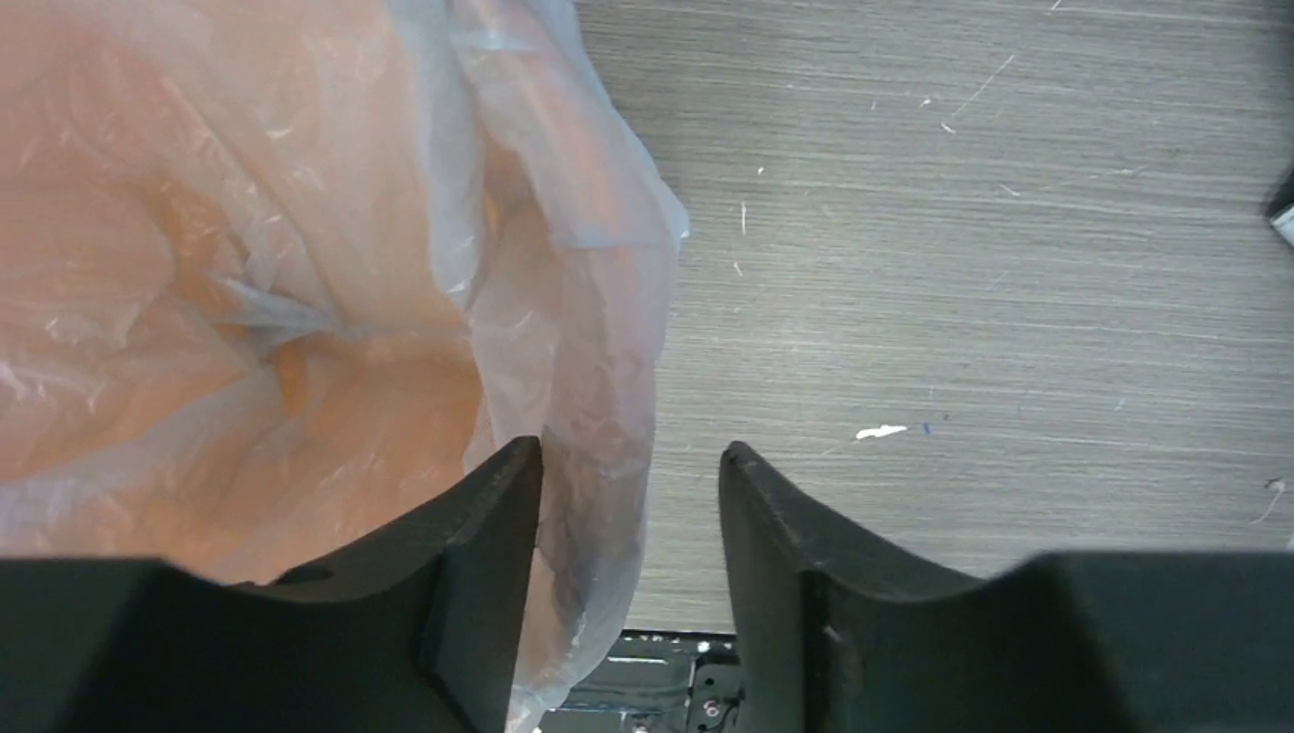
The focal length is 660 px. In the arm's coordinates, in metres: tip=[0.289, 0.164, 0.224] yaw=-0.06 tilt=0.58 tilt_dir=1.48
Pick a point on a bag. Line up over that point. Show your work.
Bag: pixel (344, 220)
Spot straight below the gripper: (625, 454)
Error right in the picture ~ -0.115 m
Error up in the picture ~ 0.043 m
Picture right, in the arm's axes = (cos(yaw), sin(yaw)) = (cos(-0.06), sin(-0.06)) = (0.998, -0.060)
Picture up, in the arm's axes = (-sin(yaw), cos(yaw)) = (0.060, 0.998)
Move = error right * picture right + error up * picture up = -0.115 * (0.998, -0.060) + 0.043 * (0.060, 0.998) = (-0.112, 0.050) m
Goal = tip + move = (0.289, 0.164) + (-0.112, 0.050) = (0.177, 0.214) m
Length of the move = sqrt((-0.112)**2 + 0.050**2) = 0.123 m
Lined up already (within 0.02 m)? 0.123 >= 0.02, so no
